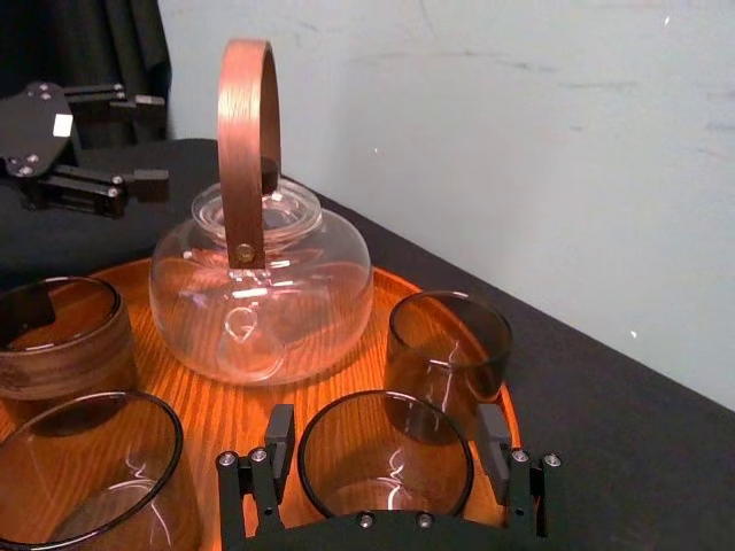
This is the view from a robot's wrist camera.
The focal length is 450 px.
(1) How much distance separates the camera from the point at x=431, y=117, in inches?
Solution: Roughly 15.9 inches.
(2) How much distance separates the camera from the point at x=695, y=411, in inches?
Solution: Roughly 10.9 inches.
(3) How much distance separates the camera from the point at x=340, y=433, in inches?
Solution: Roughly 7.9 inches.
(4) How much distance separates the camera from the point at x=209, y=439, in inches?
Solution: Roughly 9.4 inches.
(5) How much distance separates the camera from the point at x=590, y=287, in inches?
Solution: Roughly 13.3 inches.
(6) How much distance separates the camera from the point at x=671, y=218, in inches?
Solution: Roughly 11.2 inches.
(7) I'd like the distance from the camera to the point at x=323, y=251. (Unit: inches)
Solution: Roughly 10.4 inches.
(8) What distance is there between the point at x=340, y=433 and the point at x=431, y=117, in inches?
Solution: Roughly 12.0 inches.
